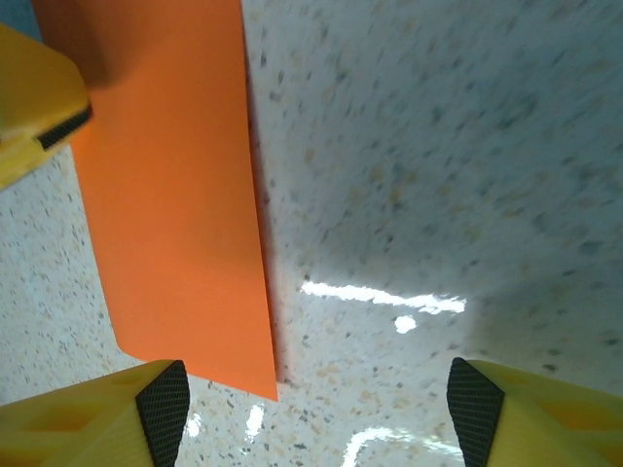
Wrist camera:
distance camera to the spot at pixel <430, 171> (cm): 9
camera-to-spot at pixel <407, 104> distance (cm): 9
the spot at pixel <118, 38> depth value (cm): 13
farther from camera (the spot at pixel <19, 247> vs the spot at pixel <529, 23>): spot at pixel <19, 247>
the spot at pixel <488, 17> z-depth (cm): 8
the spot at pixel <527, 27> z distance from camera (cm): 8
